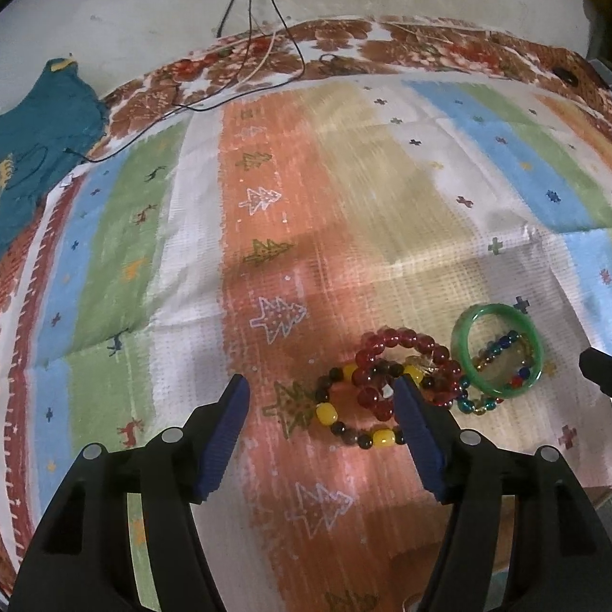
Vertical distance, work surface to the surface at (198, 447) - 116 mm
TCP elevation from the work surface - 57 mm
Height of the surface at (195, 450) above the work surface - 116 mm
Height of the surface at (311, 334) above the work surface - 0 mm
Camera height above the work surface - 189 mm
